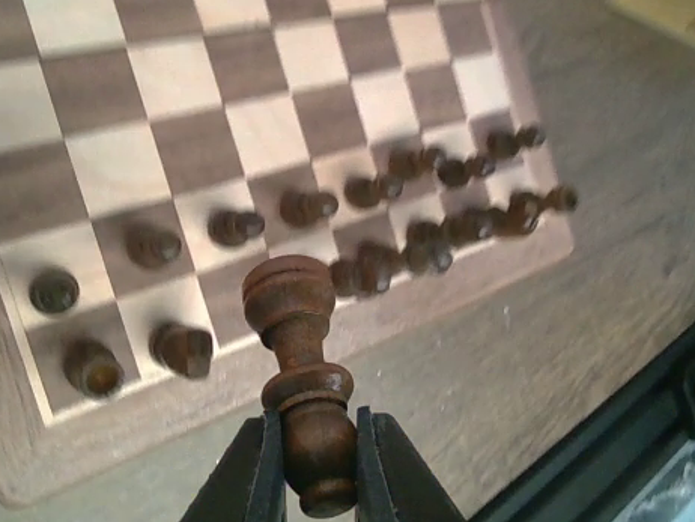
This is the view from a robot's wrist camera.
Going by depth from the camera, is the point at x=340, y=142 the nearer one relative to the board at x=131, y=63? nope
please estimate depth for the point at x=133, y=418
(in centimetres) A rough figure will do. 21 centimetres or so.
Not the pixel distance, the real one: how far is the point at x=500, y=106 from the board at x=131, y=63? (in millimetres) My estimate is 184 millimetres.
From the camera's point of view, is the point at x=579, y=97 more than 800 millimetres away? nope
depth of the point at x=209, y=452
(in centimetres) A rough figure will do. 25 centimetres.
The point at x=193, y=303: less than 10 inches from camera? yep
